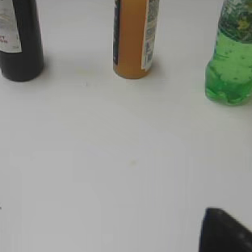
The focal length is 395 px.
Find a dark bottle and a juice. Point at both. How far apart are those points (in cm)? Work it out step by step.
Dark bottle: at (10, 16), depth ≈ 44.2 cm
Juice: at (136, 18), depth ≈ 44.5 cm
Difference in the image plane ≈ 13.9 cm
Depth difference = 44.5 - 44.2 = 0.3 cm
Distance = √(difference in the image plane² + depth difference²) = √(13.9² + 0.3²) = 13.9 cm
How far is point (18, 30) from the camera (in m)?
0.458
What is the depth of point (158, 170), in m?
0.411
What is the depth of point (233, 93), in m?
0.451
